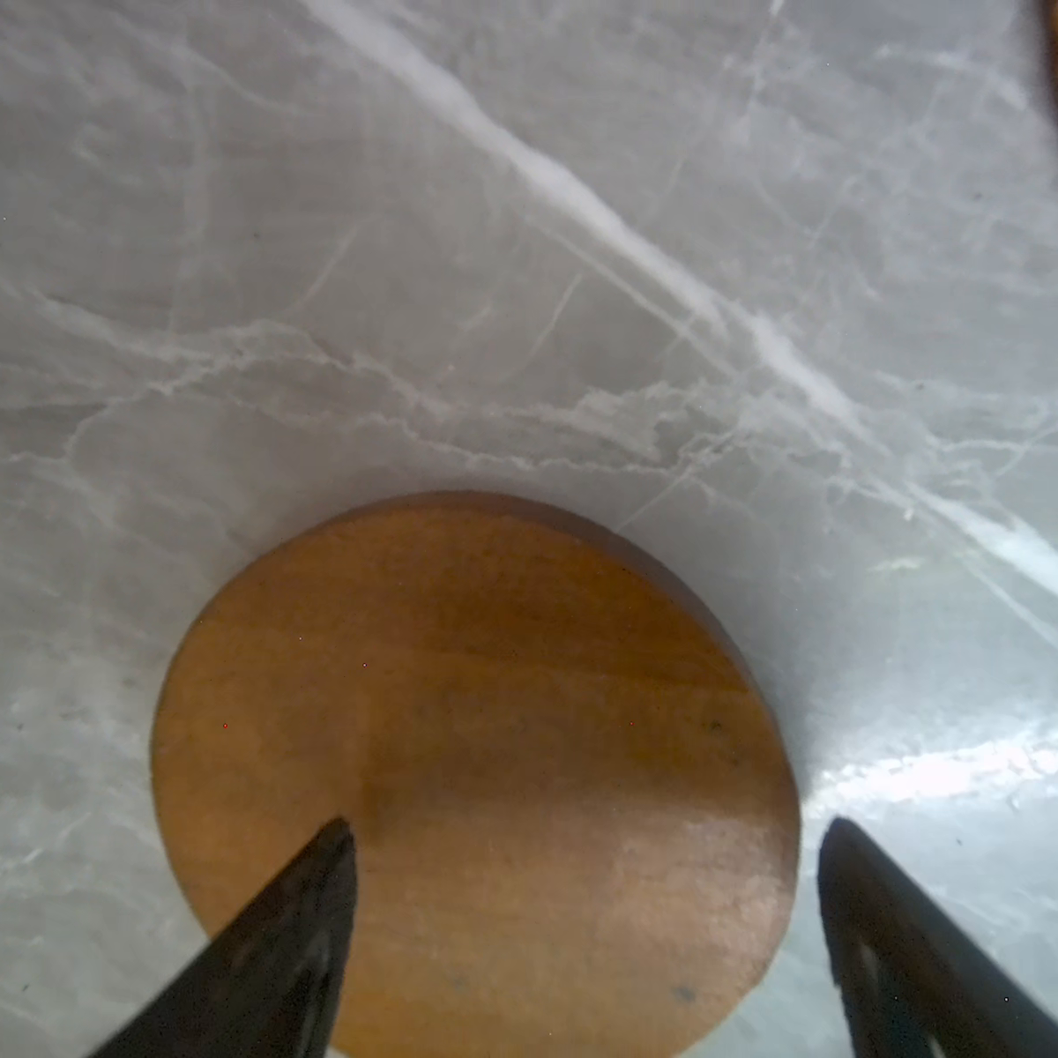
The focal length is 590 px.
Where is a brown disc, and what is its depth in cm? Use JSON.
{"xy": [443, 677], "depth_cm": 9.2}
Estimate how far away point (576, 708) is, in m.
0.091
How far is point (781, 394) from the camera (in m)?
0.088
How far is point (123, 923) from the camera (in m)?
0.127
